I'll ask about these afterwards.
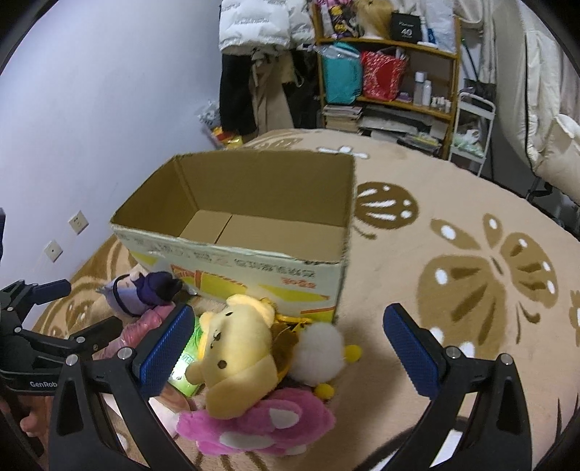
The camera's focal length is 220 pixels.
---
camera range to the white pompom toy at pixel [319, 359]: 16.1 cm.
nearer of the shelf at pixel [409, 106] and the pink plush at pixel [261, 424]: The pink plush.
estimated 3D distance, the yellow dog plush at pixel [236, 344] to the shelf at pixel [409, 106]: 117.2 cm.
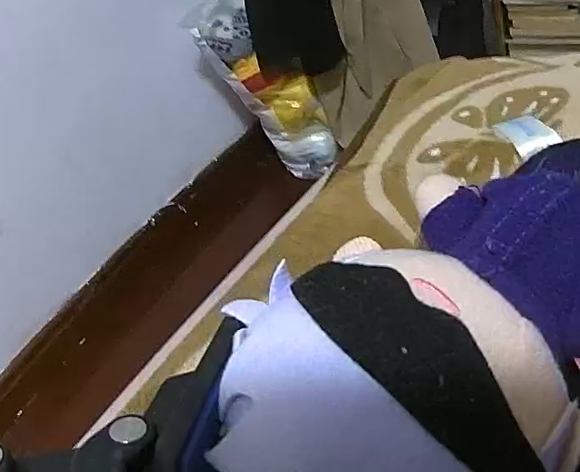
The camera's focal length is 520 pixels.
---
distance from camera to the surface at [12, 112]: 85.0 cm.
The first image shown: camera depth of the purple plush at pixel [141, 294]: 19.4 cm.
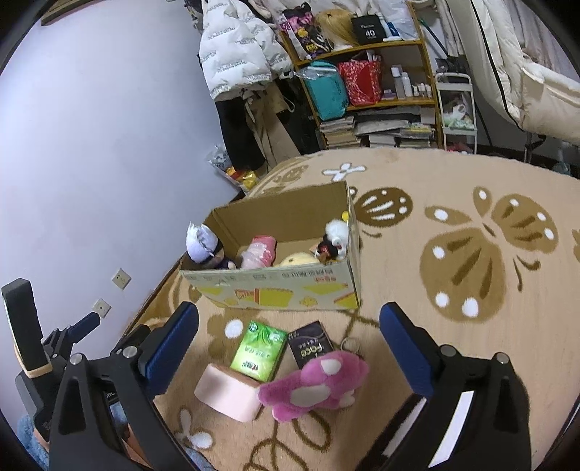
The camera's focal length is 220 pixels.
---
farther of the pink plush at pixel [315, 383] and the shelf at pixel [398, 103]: The shelf.
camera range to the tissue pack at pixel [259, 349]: 25.9 cm.
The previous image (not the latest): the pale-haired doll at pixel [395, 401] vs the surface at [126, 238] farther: The surface at [126, 238].
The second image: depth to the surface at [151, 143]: 111.6 cm.
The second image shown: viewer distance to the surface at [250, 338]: 9.3 cm.
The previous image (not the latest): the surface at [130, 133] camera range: 106.5 cm.
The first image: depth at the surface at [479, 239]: 25.4 cm.
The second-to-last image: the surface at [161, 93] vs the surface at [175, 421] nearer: The surface at [175, 421].
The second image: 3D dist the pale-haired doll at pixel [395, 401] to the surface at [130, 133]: 108.4 cm.
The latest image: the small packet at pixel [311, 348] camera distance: 24.8 cm.
